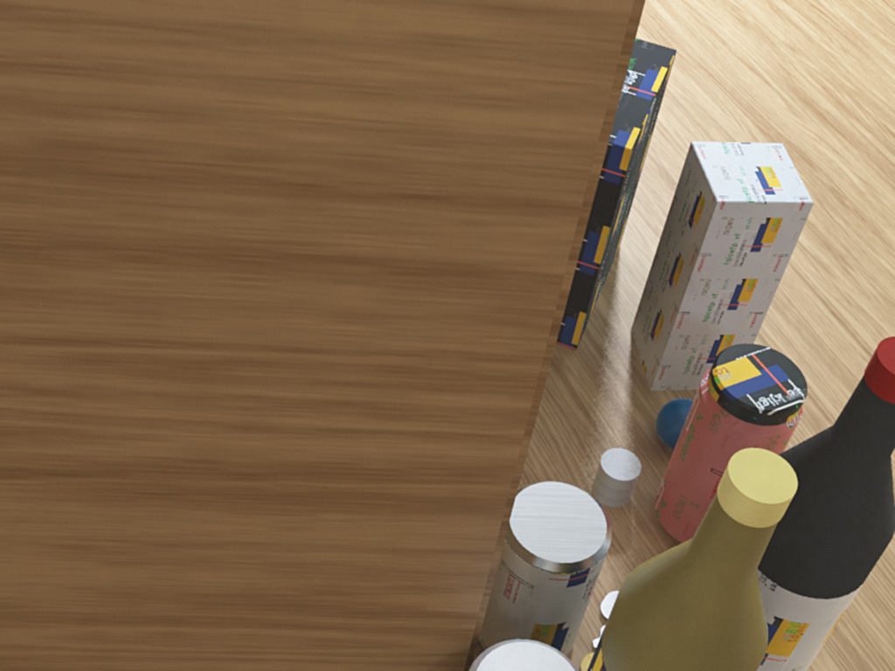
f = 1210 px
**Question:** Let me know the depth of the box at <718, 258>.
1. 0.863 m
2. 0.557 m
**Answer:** 1

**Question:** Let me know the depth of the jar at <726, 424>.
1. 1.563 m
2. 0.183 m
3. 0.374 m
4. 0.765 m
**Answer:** 4

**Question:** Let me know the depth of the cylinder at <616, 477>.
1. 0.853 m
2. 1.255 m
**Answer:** 1

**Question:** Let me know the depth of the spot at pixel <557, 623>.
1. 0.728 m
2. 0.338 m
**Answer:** 1

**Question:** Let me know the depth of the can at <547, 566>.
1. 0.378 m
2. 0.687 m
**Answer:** 2

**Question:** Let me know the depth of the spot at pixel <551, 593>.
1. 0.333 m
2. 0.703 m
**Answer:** 2

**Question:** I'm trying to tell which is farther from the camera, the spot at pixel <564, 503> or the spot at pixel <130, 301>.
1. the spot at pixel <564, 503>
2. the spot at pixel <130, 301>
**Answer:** 1

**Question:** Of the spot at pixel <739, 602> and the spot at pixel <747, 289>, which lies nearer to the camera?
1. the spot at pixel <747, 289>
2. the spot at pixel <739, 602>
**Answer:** 2

